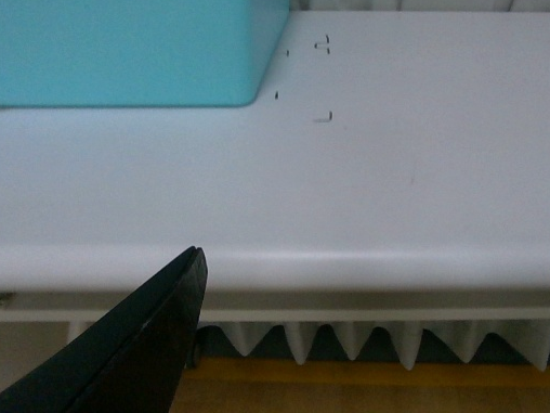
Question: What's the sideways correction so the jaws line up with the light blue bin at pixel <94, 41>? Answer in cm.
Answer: 19.7 cm left

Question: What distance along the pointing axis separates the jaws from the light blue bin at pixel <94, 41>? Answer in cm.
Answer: 26.2 cm

